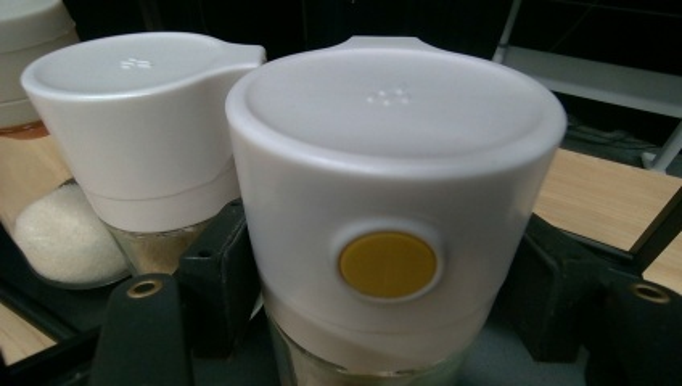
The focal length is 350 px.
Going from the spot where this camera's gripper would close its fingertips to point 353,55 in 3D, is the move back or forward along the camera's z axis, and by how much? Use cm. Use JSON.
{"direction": "back", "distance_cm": 4.5}

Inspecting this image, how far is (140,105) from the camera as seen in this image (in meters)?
0.09

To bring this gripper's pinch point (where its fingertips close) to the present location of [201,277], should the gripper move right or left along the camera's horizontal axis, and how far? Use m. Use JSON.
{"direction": "left", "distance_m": 0.035}

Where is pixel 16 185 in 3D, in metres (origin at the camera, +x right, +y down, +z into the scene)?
(-0.136, -0.003, 0.146)

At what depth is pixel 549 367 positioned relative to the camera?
0.17m

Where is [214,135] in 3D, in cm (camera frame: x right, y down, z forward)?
(-3.9, -1.8, 10.8)

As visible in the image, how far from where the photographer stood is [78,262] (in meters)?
0.17

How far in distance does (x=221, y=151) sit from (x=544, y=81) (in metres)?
1.76

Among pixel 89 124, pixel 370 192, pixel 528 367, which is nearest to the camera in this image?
pixel 370 192

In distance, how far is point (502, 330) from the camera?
0.591 feet

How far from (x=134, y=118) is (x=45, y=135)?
7.8cm

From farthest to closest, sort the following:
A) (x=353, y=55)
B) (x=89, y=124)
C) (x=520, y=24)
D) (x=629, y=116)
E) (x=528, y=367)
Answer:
(x=629, y=116), (x=520, y=24), (x=528, y=367), (x=89, y=124), (x=353, y=55)

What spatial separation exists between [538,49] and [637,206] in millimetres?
1564

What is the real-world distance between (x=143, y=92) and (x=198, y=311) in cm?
6.0

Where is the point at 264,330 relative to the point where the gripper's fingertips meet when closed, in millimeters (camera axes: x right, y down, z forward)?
(-47, 63, 64)

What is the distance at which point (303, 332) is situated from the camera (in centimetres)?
6.3

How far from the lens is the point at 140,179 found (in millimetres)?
103

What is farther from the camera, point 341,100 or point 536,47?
point 536,47

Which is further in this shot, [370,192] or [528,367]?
[528,367]

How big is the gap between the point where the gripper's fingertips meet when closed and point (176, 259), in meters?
0.07

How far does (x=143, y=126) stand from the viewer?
3.72 inches

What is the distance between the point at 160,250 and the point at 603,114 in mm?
2088

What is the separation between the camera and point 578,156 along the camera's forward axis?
13.42 inches

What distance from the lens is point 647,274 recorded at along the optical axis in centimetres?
22.8

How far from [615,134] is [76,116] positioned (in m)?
2.13

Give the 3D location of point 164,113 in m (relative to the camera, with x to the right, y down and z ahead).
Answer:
(-0.048, -0.022, 0.095)

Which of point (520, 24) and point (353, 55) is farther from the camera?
point (520, 24)
